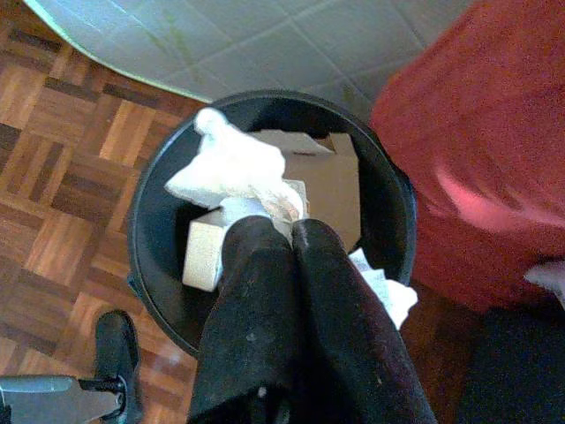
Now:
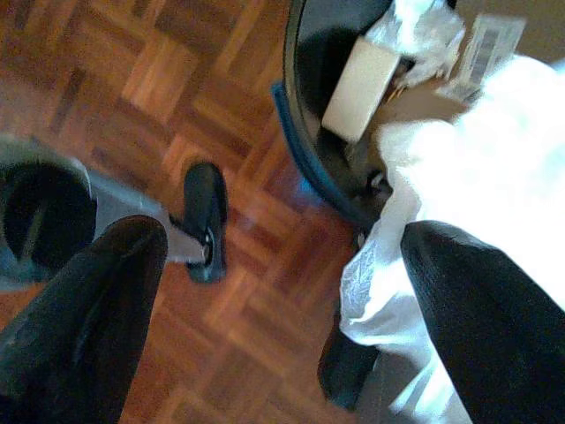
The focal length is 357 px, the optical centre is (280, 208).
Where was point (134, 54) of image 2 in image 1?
[34, 230]
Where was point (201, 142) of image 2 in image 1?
[104, 295]
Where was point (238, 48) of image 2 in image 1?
[127, 211]
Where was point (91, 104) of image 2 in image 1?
out of view
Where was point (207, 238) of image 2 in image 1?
[120, 386]
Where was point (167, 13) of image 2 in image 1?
[61, 193]
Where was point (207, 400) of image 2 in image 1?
out of view
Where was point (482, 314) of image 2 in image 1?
on the gripper
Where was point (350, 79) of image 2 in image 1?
[194, 247]
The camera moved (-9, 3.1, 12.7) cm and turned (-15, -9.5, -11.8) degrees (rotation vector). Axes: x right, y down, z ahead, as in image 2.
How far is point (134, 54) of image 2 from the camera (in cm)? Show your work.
Same point in image 1: (34, 230)
Lens distortion: small
Without the rotation = (34, 230) rotated by (15, 9.5, 11.8) degrees = (116, 96)
Parallax in y = 96 - 54 = 42 px
Pixels from centre = 96 - 208 = -112 px
Depth = (focal length × move down - pixels from centre × move ahead) / parallax = (357 × 3.1 - (-112) × 12.7) / 42 = (1106.7 - (-1422.4)) / 42 = 2529.1 / 42 = 60.2 cm
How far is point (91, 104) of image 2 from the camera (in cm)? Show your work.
Same point in image 1: out of view, so can't triangulate
Depth ≈ 61.5 cm
